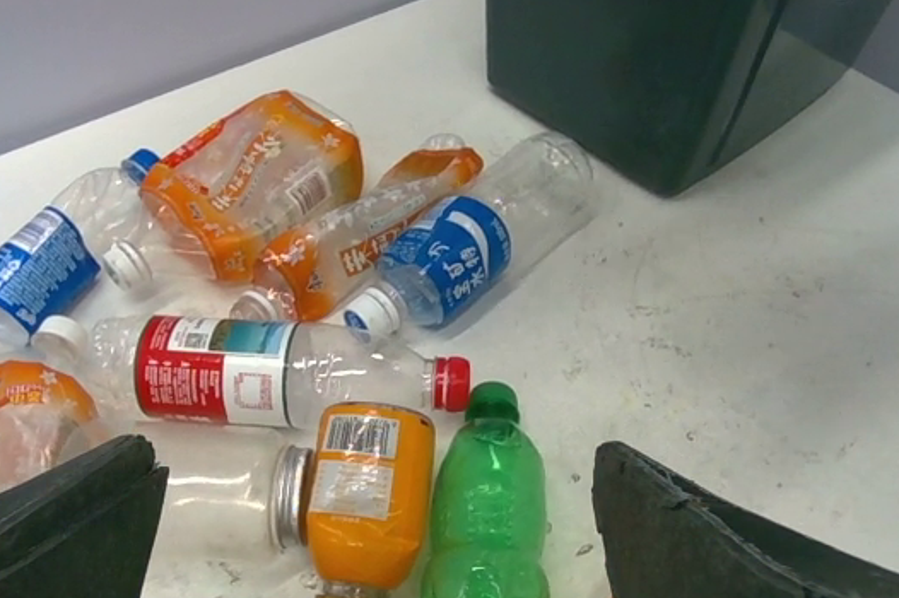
Ignoring sideways offset, the green bottle at 484,581 is ahead of the fingertips along the gripper's axis by 56 mm.
The left/right displacement of the green bottle at 484,581 relative to the tool tip is 44 mm to the right.
Measured along the approach axis, the fingertips are short of the orange bottle at 378,438 by 126 mm.
